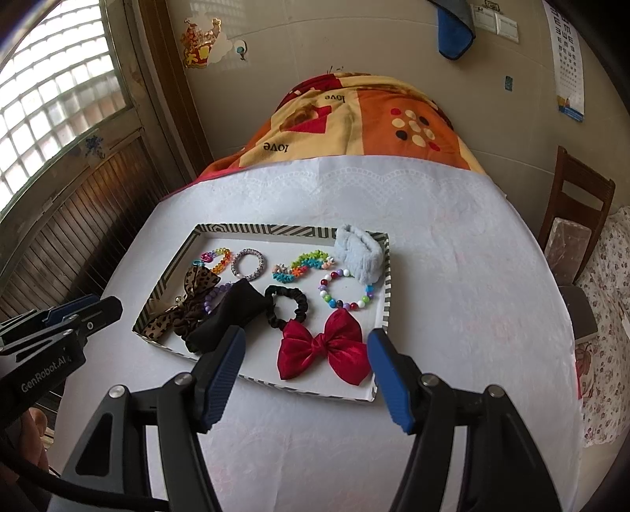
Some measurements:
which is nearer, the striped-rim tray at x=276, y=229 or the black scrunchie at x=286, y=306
the black scrunchie

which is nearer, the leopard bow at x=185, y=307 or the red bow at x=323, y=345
the red bow

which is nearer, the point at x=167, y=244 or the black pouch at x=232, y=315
the black pouch at x=232, y=315

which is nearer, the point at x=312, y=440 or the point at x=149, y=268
the point at x=312, y=440

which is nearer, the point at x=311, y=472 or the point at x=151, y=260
the point at x=311, y=472

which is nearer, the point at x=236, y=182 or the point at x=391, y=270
the point at x=391, y=270

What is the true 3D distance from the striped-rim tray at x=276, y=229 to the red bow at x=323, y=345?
0.199 metres

